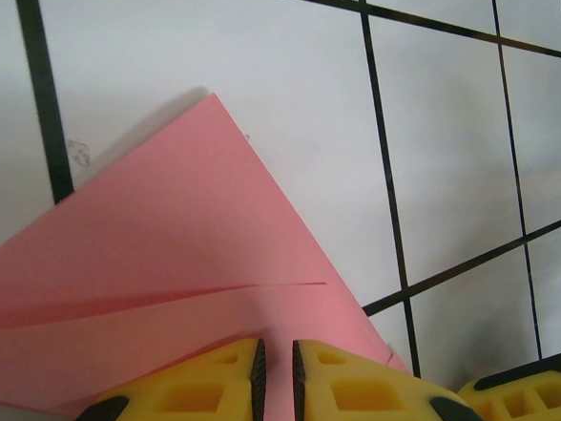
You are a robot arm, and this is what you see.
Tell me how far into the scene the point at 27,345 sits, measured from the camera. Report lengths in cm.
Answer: From the lens, the point at 27,345 is about 7 cm away.
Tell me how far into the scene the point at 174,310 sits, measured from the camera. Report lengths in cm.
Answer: From the lens, the point at 174,310 is about 8 cm away.
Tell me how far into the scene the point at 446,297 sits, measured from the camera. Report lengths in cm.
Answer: From the lens, the point at 446,297 is about 15 cm away.
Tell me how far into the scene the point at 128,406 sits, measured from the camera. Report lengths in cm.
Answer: From the lens, the point at 128,406 is about 6 cm away.
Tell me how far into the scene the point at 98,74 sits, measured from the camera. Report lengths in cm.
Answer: From the lens, the point at 98,74 is about 8 cm away.
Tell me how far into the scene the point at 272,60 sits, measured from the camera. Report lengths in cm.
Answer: From the lens, the point at 272,60 is about 11 cm away.
